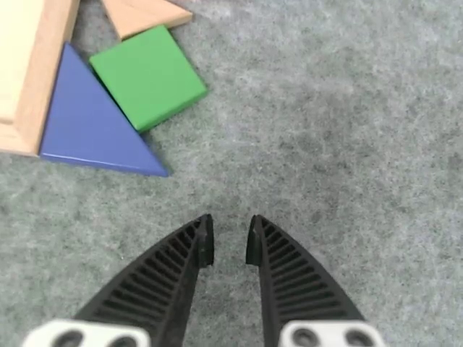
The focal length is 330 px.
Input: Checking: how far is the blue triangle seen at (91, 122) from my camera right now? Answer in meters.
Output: 0.128 meters
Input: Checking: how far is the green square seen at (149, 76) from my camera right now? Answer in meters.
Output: 0.137 meters
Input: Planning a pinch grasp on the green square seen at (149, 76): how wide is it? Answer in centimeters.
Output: 3.5 centimeters
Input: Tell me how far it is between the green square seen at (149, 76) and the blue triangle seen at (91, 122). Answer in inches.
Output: 1.2 inches
